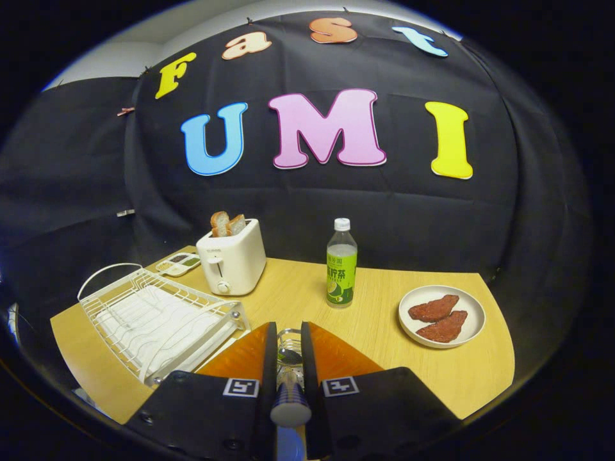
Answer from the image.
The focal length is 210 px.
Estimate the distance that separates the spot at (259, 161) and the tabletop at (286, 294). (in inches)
19.3 in.

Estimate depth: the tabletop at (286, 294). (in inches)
19.7 in.

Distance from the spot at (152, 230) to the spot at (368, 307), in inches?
42.1 in.

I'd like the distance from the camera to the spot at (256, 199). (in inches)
27.8 in.

